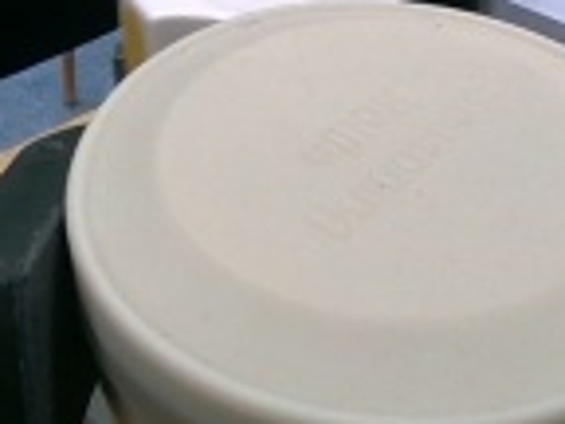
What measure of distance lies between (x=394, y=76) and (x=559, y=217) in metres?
0.022

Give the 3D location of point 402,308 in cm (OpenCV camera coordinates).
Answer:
(0.9, 0.7, 6.6)

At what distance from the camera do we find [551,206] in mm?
73

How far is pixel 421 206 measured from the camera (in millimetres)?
73

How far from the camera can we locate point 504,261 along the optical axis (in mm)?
69

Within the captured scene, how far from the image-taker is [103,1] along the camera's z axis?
4.461 ft

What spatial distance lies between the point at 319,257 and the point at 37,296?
0.024 metres

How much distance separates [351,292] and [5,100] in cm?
170.5

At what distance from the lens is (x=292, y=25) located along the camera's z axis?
0.089 meters

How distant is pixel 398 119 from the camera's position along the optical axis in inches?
3.14

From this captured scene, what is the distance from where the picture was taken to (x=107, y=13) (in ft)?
4.520

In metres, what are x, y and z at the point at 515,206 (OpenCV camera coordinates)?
(0.020, -0.001, 0.073)

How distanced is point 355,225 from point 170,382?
20mm

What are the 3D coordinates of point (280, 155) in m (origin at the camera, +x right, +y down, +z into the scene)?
(0.000, -0.005, 0.077)

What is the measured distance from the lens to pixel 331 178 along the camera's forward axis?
0.075 meters

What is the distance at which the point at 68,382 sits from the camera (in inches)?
3.16

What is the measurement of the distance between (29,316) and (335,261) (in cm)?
2.5

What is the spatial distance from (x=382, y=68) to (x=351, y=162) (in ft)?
0.045
